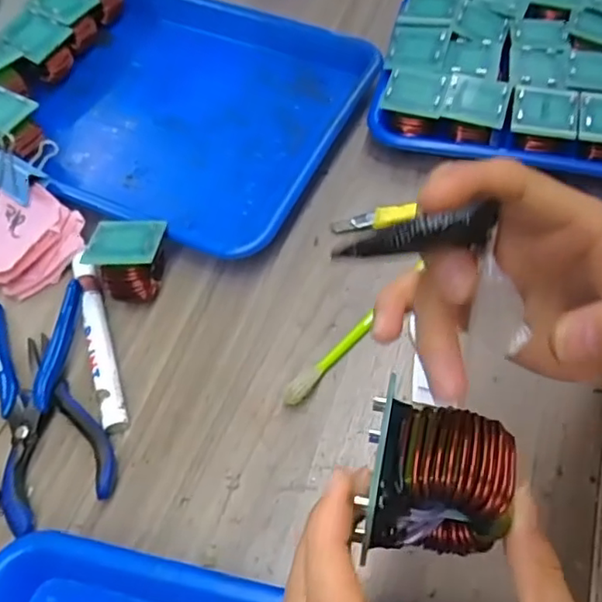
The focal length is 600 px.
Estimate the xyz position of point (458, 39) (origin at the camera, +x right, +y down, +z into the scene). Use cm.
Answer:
(12.8, -21.1, 47.4)

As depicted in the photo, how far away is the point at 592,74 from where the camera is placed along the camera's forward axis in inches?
17.51

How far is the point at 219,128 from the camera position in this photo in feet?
1.685

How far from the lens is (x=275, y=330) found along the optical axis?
0.411 meters

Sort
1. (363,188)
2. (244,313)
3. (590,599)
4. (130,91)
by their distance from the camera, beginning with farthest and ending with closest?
1. (130,91)
2. (363,188)
3. (244,313)
4. (590,599)

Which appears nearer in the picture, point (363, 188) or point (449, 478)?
point (449, 478)

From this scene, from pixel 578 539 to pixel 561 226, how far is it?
0.740ft

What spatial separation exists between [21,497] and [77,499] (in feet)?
0.098

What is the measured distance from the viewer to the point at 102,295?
1.399ft

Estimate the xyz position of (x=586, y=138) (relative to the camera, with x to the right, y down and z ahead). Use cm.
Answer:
(20.7, -11.8, 41.9)

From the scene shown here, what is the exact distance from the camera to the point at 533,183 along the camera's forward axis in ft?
0.571

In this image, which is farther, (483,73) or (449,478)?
(483,73)

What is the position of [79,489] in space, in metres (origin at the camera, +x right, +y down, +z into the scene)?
(-0.130, 0.111, 0.370)

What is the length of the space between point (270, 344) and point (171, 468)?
0.098 m

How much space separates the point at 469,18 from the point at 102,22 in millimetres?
349

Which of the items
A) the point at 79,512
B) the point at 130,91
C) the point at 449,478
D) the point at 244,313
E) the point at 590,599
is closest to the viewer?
the point at 449,478

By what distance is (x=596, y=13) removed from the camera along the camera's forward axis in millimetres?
484

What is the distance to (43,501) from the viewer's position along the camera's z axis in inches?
14.53

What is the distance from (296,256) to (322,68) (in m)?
0.198

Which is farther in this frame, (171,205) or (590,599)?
(171,205)

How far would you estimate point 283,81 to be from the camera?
0.536 meters

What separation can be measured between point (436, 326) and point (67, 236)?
1.118ft

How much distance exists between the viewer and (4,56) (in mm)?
517
